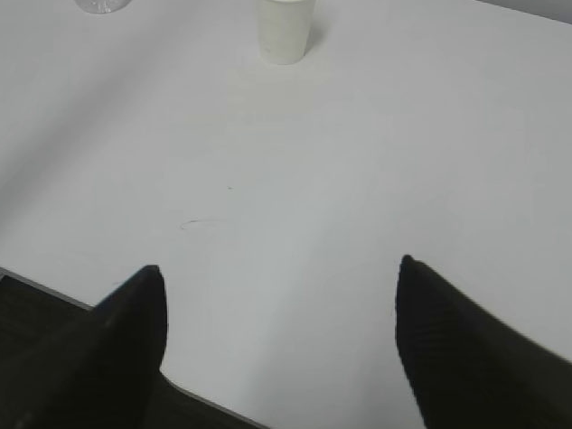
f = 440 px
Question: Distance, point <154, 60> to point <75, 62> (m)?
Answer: 0.085 metres

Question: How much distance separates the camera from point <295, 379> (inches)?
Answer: 12.4 inches

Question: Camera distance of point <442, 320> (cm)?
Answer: 9.2 centimetres

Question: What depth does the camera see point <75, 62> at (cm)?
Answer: 48.5 centimetres

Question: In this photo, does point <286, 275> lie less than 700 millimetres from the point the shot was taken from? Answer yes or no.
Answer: Yes

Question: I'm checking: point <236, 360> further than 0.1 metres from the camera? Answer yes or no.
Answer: Yes

